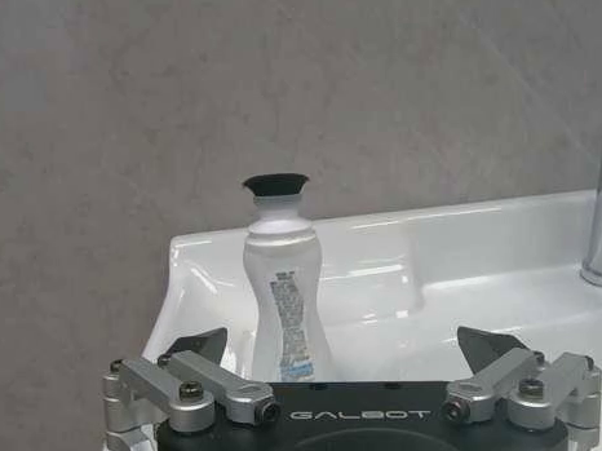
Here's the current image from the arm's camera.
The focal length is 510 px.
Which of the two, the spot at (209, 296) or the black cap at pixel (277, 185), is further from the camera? the spot at (209, 296)
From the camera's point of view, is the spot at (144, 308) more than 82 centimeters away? no
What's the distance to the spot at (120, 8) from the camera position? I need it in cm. 41.9 centimeters
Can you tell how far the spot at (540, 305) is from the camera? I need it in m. 0.427 meters
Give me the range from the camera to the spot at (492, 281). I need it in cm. 47.2 centimeters
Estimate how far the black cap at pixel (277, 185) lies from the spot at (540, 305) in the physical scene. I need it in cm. 28.1 centimeters
